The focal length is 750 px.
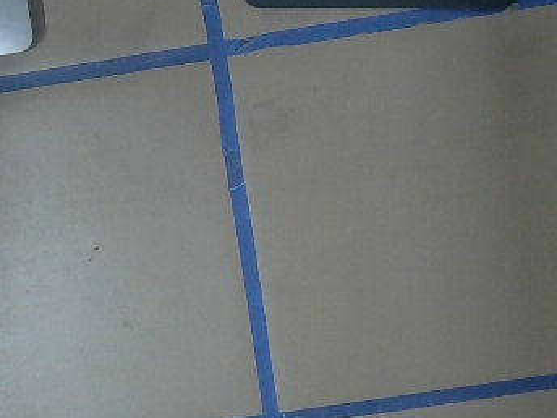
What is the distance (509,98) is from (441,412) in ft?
0.675

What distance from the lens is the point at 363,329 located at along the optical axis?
1.598ft

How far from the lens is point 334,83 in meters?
0.456

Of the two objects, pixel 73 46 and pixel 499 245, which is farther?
pixel 499 245

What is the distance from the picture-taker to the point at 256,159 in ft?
1.517

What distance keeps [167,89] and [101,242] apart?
10.5 centimetres

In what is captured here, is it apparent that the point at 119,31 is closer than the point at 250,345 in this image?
Yes

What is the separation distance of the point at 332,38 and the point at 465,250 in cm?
15.7

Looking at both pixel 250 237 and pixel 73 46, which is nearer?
pixel 73 46

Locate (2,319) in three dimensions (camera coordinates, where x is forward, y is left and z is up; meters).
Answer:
(0.473, 0.177, -0.071)

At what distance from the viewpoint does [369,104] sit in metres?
0.460

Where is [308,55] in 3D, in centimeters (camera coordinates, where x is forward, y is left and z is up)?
(45.2, -1.8, 9.3)

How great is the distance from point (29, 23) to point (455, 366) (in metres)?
0.342

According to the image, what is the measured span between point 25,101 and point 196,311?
17.0 centimetres

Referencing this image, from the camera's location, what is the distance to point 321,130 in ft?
1.513

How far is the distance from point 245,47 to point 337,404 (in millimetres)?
236

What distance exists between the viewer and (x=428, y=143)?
0.466m

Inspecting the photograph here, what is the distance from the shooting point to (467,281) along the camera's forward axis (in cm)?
48.4

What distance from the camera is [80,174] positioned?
458 mm

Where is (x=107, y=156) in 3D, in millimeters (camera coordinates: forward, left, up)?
(457, 106, 33)

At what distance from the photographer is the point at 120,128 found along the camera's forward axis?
1.490 feet
